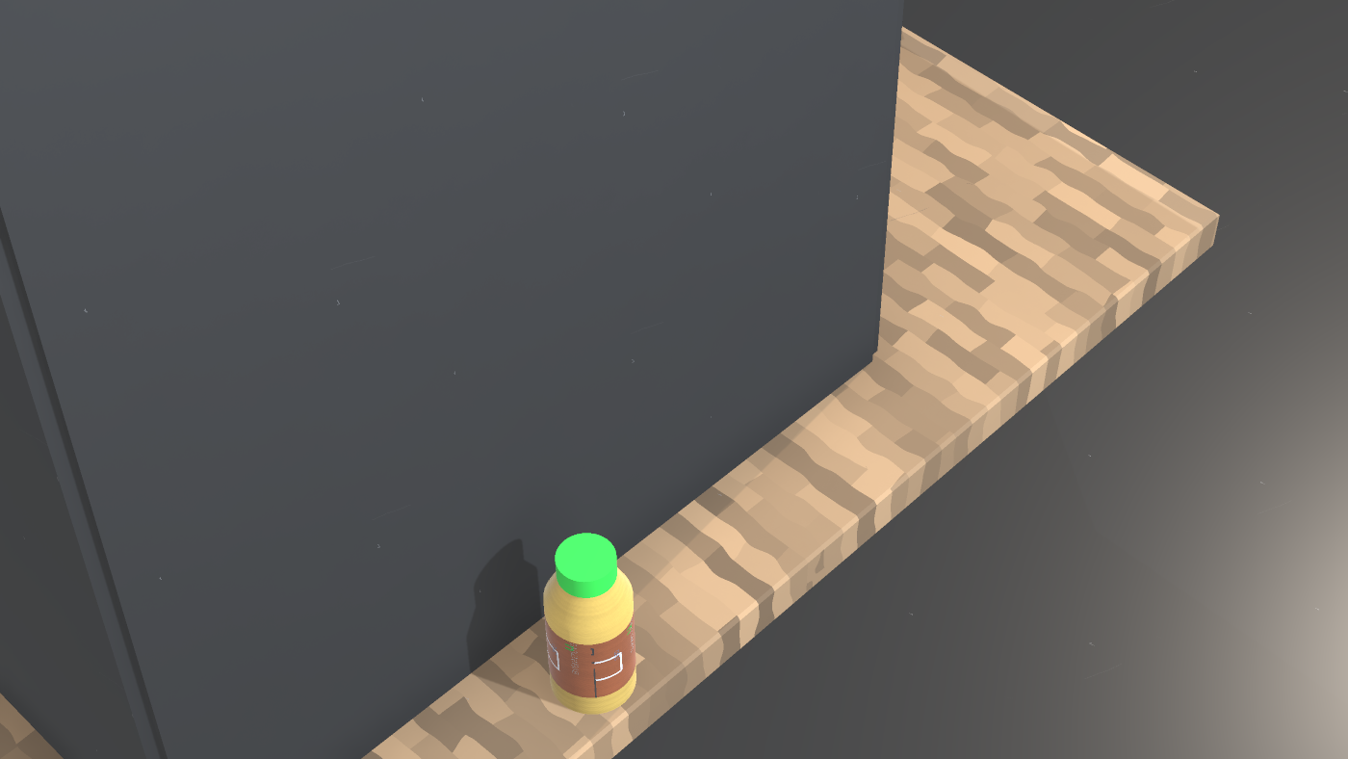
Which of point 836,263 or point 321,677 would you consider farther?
point 836,263

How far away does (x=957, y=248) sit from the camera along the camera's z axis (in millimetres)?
1465

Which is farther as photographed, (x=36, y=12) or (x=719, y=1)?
(x=719, y=1)

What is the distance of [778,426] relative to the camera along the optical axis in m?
1.363

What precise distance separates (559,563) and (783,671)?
1022 millimetres

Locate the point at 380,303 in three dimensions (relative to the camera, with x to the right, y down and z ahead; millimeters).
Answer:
(-124, -32, 1032)

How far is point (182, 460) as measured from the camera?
0.993 m

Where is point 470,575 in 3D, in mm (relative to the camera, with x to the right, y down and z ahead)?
(-101, 97, 1208)

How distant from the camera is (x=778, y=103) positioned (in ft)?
3.859

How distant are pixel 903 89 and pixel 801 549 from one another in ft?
1.248

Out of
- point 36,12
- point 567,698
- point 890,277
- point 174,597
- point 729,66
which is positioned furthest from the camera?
point 890,277

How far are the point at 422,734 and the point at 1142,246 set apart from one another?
53.6cm

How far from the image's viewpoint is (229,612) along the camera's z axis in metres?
1.075

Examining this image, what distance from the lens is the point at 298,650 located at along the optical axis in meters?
1.132

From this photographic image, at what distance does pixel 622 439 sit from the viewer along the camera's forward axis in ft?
4.081

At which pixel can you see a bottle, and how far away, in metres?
(589, 627), 1.190 metres

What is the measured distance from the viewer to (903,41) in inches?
62.66

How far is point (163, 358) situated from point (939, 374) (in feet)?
1.869
